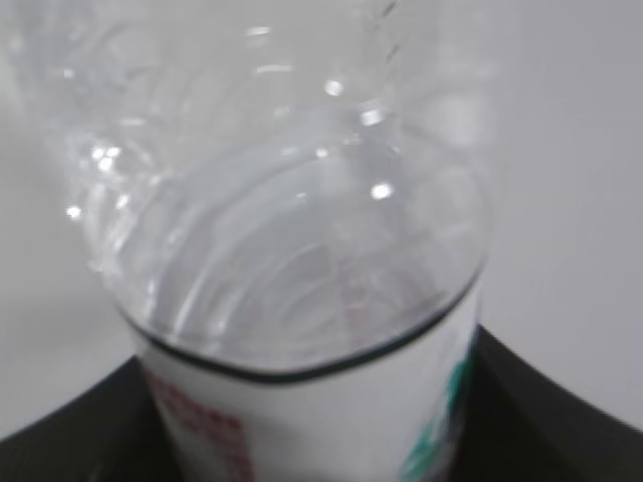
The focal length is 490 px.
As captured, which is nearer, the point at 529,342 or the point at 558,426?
the point at 558,426

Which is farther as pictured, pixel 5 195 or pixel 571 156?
pixel 571 156

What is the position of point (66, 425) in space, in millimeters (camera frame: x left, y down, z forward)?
(35, 28, 68)

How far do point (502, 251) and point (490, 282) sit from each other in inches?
0.81

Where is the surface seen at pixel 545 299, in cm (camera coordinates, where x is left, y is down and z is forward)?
(-13.0, 4.5, 29.2)

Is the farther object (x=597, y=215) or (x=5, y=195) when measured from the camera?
(x=597, y=215)

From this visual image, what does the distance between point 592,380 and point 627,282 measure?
0.187ft

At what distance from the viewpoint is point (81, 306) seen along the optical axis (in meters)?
0.222

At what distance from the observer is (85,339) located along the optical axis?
22.7 cm

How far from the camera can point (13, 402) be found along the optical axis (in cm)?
20.3

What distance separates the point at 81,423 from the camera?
2.73 inches

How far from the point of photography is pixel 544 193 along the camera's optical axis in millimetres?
297

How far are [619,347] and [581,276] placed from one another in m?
0.042

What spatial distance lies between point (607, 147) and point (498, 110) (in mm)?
64

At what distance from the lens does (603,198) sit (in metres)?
0.280

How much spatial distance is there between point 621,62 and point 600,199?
78 millimetres

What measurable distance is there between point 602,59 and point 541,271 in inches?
5.01

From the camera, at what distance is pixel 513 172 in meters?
0.305

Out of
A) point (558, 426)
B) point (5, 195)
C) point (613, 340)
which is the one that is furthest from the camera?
point (613, 340)

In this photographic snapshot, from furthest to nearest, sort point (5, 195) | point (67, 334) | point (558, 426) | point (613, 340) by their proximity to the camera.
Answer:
point (613, 340)
point (67, 334)
point (5, 195)
point (558, 426)

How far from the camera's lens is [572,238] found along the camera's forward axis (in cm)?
28.7

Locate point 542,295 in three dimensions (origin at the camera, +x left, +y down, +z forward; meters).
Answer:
(-0.129, 0.043, 0.292)

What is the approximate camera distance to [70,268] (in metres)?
0.214
